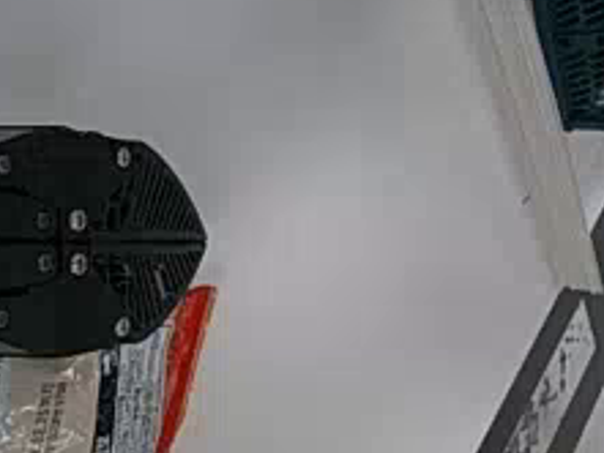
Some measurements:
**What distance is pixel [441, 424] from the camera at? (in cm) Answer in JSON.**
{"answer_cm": 46.4}

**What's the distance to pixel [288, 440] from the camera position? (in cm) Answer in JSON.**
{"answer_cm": 35.2}

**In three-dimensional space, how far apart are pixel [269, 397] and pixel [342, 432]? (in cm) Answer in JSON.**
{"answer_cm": 7.6}

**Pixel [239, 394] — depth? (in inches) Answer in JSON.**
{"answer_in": 12.7}

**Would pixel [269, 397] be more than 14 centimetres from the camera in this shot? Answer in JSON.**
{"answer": true}

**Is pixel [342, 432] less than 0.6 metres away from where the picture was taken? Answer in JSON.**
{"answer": true}

